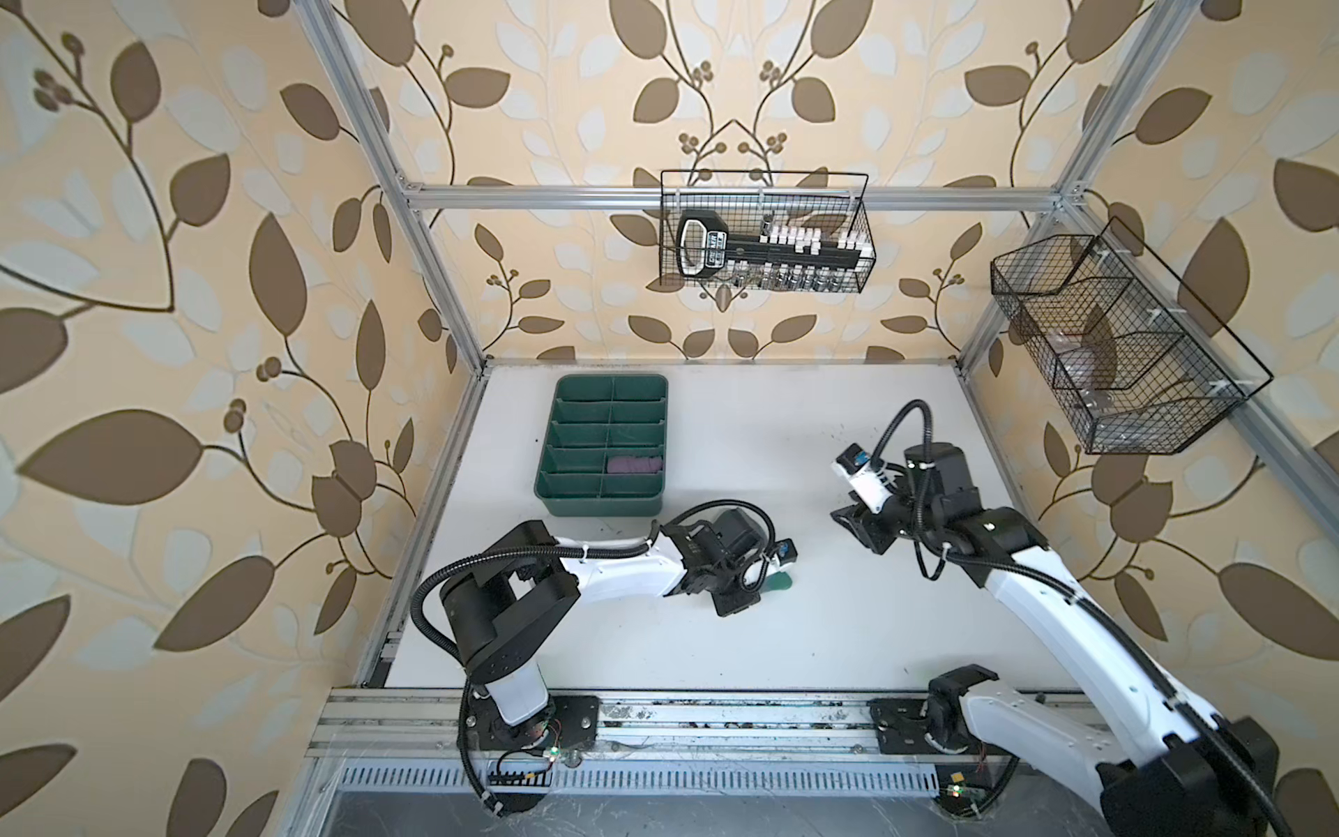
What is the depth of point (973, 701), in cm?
63.8
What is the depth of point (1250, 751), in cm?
39.2
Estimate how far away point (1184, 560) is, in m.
0.714
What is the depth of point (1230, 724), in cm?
39.8
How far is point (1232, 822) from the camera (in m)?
0.398
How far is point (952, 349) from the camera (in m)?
1.237
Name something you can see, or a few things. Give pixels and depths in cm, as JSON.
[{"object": "green divided tray", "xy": [603, 455], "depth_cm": 98.2}, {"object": "purple sock", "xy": [619, 464], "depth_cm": 98.2}, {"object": "side wire basket", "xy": [1133, 364], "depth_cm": 74.7}, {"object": "aluminium front rail", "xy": [352, 724], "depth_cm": 76.6}]
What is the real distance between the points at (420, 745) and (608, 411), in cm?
61.4
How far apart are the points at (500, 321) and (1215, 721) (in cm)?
123.7
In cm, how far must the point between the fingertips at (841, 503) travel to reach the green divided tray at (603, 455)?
44.5
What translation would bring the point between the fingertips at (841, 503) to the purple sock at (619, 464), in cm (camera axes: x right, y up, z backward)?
-37.1, 4.5, -18.1
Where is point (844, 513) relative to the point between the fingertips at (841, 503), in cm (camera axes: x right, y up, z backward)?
-2.0, 0.0, 8.0
